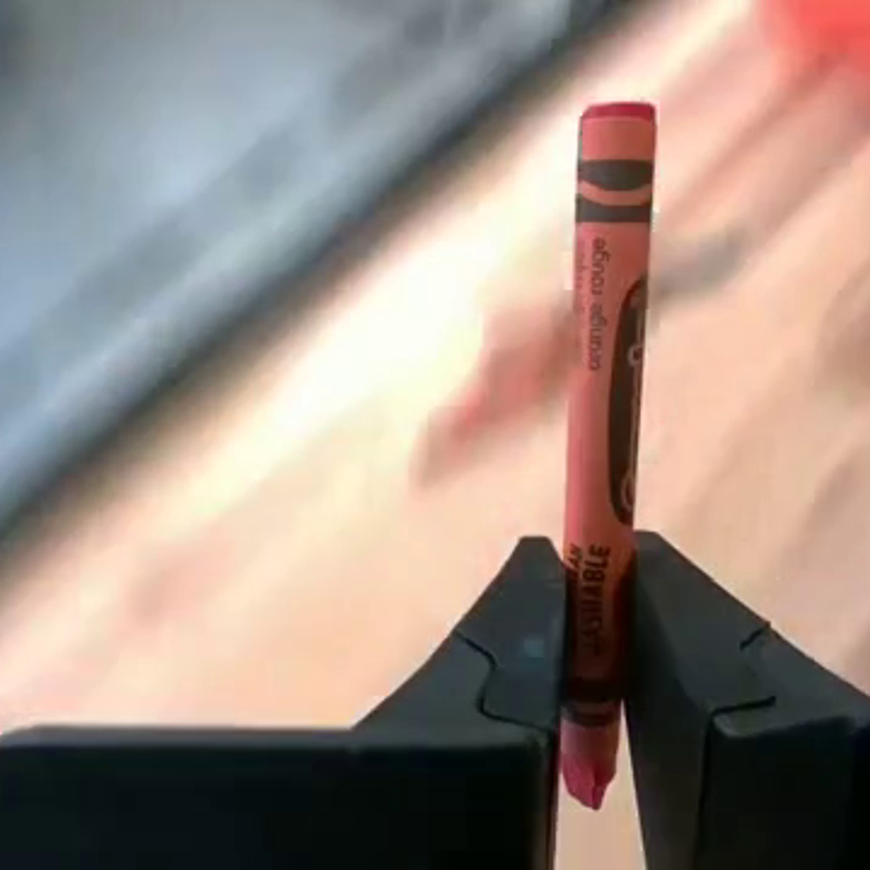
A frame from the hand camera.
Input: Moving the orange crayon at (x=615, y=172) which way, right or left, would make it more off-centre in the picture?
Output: right
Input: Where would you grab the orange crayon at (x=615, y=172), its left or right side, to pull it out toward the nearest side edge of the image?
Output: right
